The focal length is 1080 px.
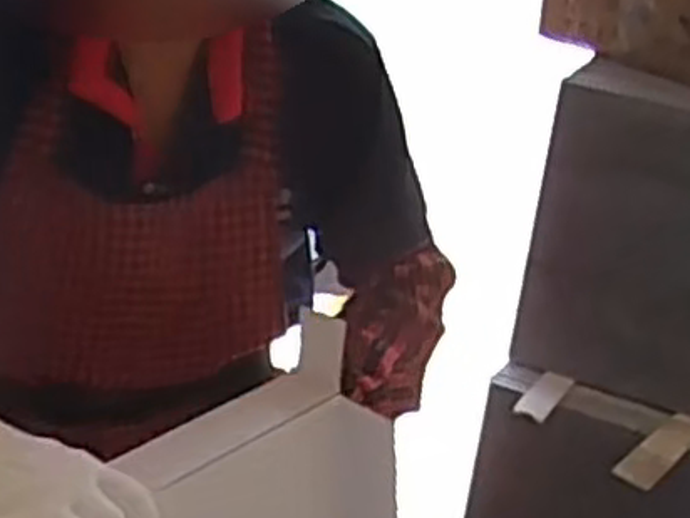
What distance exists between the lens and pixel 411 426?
1.75 meters

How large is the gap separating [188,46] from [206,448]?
0.32 meters

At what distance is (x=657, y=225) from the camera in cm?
110.0

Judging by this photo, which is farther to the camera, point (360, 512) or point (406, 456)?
point (406, 456)

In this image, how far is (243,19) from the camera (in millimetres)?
913

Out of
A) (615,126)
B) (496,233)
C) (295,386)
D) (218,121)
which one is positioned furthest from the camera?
(496,233)

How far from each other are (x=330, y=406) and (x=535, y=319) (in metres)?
0.39

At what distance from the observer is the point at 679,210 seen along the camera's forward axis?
1086 millimetres

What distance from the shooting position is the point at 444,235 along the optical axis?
69.32 inches

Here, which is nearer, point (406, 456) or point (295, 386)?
point (295, 386)

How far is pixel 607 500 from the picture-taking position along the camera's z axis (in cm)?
107.3

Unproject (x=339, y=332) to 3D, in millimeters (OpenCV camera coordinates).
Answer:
(-4, 56, 833)

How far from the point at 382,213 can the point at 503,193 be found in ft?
2.50

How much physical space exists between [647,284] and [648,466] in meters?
0.20

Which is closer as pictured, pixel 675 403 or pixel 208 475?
pixel 208 475

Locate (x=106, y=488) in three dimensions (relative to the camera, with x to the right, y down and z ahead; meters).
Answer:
(-0.149, 0.146, 0.719)

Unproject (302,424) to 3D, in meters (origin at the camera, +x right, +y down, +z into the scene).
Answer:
(-0.031, 0.125, 0.830)

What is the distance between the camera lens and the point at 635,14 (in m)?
1.15

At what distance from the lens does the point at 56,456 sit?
29.22 inches

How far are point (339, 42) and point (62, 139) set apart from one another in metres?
0.24

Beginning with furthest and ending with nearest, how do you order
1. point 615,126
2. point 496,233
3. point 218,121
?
1. point 496,233
2. point 615,126
3. point 218,121

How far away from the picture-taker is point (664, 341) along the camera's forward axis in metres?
1.11

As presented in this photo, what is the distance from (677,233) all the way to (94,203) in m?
0.57
